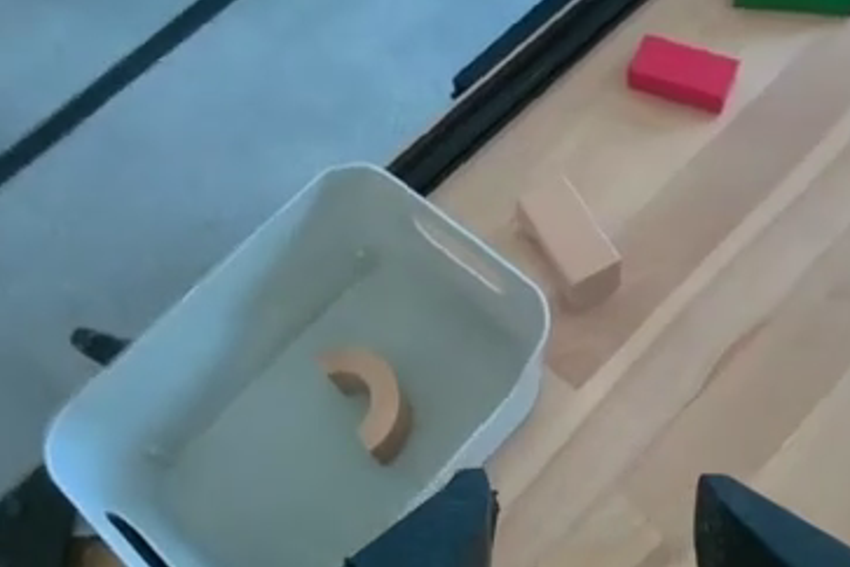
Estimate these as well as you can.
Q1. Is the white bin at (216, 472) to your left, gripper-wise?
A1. yep

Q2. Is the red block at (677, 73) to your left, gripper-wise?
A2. nope

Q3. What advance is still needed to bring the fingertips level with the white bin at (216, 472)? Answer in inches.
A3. 10.0 inches

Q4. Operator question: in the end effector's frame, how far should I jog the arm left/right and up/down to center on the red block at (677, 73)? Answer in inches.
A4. right 3.1 inches; up 2.9 inches

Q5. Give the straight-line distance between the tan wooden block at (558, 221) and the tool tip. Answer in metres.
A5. 0.309 metres

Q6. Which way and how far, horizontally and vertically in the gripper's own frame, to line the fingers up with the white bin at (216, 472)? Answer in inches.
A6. left 6.7 inches; down 4.8 inches

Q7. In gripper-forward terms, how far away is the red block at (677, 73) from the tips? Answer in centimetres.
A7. 38.8 centimetres

